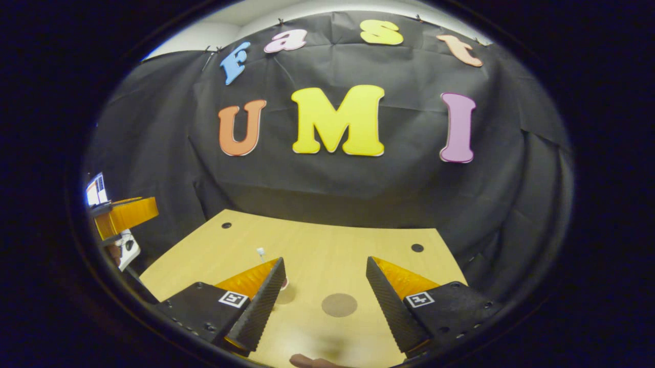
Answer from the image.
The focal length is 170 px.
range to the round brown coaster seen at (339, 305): 33.6 centimeters.
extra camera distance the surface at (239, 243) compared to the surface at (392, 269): 47.3 centimeters.
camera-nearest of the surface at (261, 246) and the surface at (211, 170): The surface at (261, 246).
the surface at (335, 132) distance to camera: 63.5 centimeters.
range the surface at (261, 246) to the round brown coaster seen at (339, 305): 40.8 centimeters.
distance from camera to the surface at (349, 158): 64.9 centimeters.
